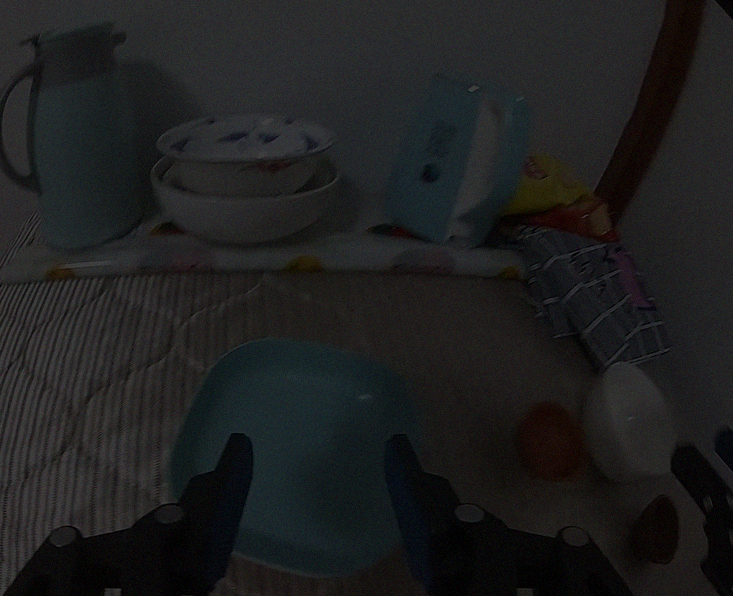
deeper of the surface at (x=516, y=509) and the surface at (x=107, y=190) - the surface at (x=107, y=190)
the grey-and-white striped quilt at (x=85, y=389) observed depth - 21 cm
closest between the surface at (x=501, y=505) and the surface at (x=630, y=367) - the surface at (x=501, y=505)
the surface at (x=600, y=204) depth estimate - 48 cm
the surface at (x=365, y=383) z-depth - 24 cm
